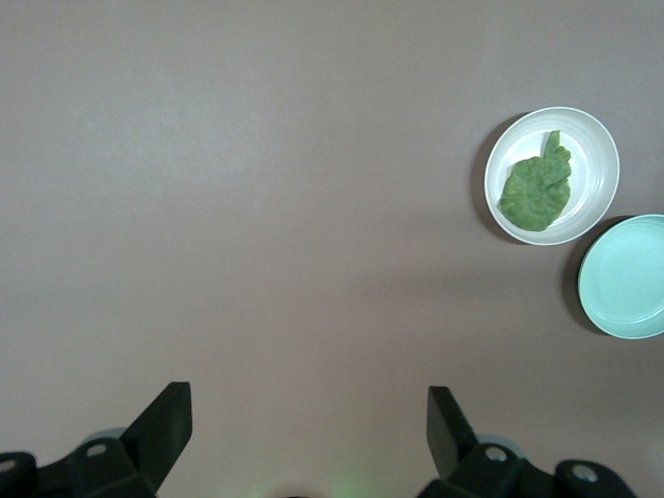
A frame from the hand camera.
Prompt: If you measured straight from the lettuce at column 536, row 187 to the beige plate at column 596, row 156 with a ruler, what would you get, in centimeters?
Response: 10

Prompt: Can I get the width of the lettuce, in centimeters?
Response: 12

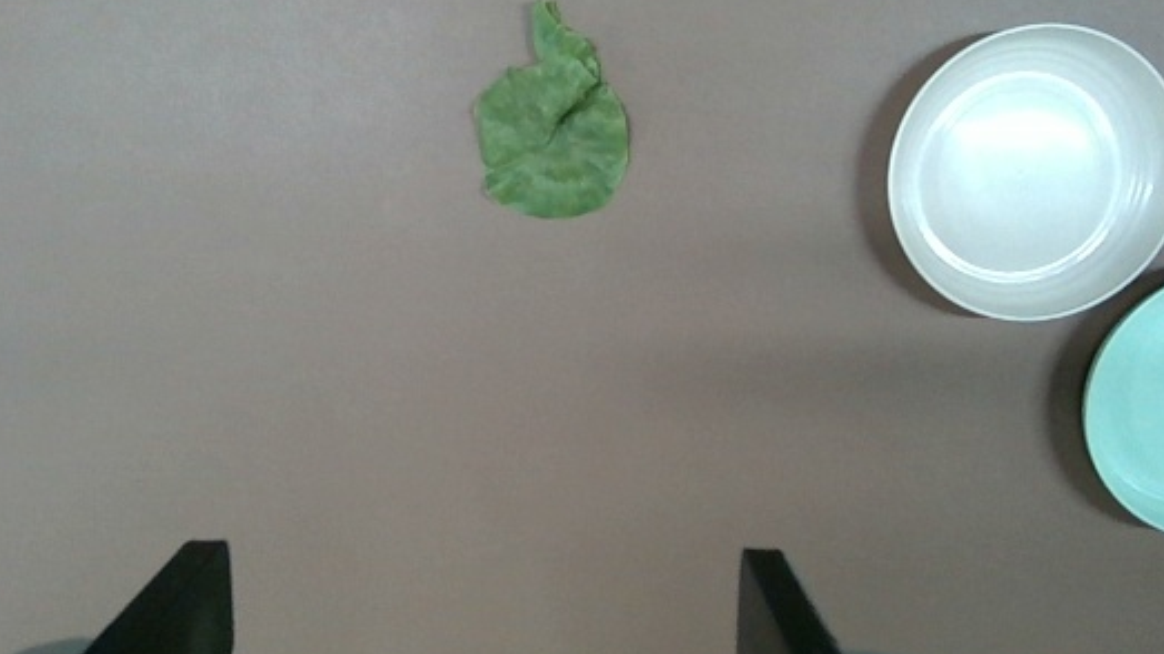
Prompt: If you measured straight from the beige plate at column 1038, row 172 to the lettuce at column 550, row 141 with a ruler, what would you get, in centimeters?
Response: 33

